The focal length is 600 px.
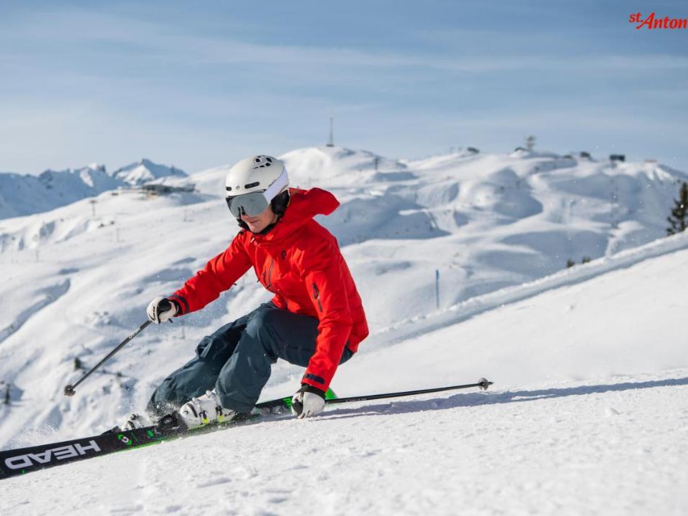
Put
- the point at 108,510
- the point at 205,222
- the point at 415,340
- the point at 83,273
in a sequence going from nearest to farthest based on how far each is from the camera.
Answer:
1. the point at 108,510
2. the point at 415,340
3. the point at 83,273
4. the point at 205,222

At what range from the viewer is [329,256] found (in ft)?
13.5

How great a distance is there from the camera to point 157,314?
475cm

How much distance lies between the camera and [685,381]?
453 cm

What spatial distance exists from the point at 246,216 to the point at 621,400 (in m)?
2.67

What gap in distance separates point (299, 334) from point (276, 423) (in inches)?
25.0

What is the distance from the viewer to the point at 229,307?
33949 millimetres

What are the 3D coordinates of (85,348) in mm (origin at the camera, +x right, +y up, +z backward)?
(-16691, -5861, -37639)

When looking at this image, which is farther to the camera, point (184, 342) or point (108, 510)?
point (184, 342)

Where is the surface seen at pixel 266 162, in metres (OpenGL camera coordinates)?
(-0.57, 0.70, -4.37)

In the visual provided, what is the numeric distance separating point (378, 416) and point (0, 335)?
56.2 m

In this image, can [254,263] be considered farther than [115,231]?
No

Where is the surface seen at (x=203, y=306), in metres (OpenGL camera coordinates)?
(-1.22, -0.42, -5.15)

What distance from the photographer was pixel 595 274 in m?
13.8

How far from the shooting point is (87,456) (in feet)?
12.6

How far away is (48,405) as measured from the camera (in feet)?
119

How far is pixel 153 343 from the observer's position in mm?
30837

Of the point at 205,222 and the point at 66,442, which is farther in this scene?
the point at 205,222

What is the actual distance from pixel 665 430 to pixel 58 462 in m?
3.42

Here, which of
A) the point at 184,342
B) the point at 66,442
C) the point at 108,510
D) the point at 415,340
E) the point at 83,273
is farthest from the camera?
the point at 83,273

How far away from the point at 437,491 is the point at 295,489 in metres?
0.56

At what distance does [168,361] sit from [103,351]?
11247 millimetres

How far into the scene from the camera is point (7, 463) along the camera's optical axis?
3629mm
